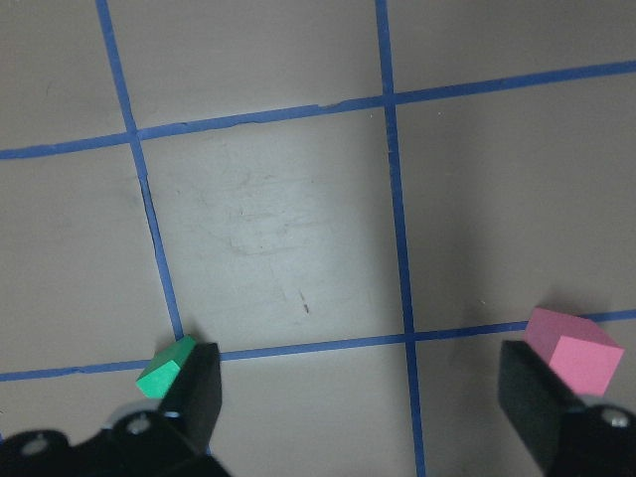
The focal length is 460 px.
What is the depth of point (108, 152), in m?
0.438
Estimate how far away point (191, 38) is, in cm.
40.8
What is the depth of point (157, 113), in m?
0.427
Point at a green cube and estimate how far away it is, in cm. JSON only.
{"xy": [160, 373], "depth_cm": 44.2}
